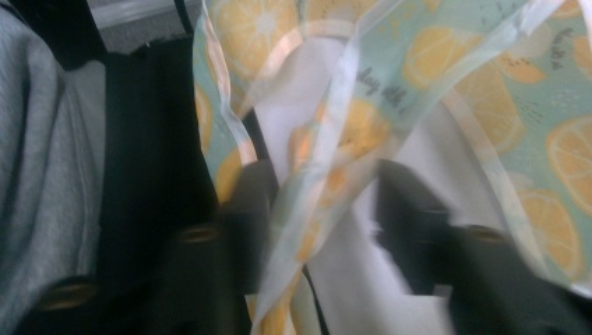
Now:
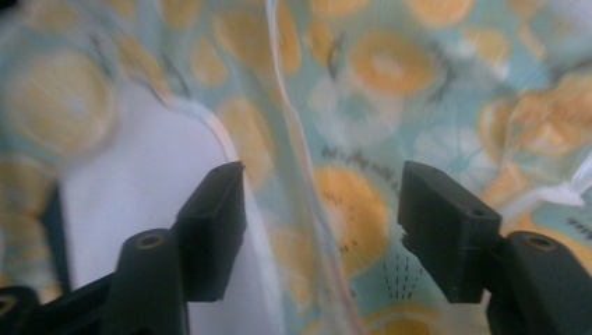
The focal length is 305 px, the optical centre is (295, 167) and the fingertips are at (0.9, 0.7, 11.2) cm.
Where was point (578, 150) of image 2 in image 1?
out of view
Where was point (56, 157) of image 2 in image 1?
[245, 82]
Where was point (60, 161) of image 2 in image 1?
[249, 89]
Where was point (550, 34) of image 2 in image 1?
out of view
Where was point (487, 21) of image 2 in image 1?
out of view
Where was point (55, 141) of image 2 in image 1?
[243, 63]
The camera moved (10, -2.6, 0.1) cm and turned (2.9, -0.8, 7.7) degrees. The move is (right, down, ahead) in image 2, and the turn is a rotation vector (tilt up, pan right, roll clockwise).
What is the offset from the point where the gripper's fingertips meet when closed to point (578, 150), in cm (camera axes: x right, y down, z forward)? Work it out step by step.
Match in image 1: out of view, so can't triangulate
Estimated depth ~ 12.5 cm
Right of the camera = (x - centre x) * depth / focal length = (578 - 295) * 12.5 / 305 = 11.6 cm
Down from the camera = (y - centre y) * depth / focal length = (150 - 167) * 12.5 / 305 = -0.7 cm
From the fingertips = (right, down, depth) - fingertips = (11.6, -0.7, 12.5) - (0.9, 0.7, 11.2) = (10.7, -1.4, 1.3) cm
Between the fingers? no
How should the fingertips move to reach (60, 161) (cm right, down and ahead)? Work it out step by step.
Match in image 1: (249, 89)
Lens distortion: small
With the camera's turn undone = (249, 89) rotated by (-2.9, 0.8, -7.7) degrees = (245, 112)
Disparity in x = 245 - 60 = 185 px
Pixels from centre = 245 - 295 = -50 px
Depth = (focal length * move right - pixels from centre * move ahead) / disparity = (305 * 10 - (-50) * 0.1) / 185 = (3050 - (-5)) / 185 = 3055 / 185 = 16.5 cm
Right of the camera ~ -12.9 cm
Down from the camera ~ -0.3 cm
From the fingertips = (right, down, depth) - fingertips = (-12.9, -0.3, 16.5) - (0.9, 0.7, 11.2) = (-13.8, -1.0, 5.3) cm
Between the fingers? no
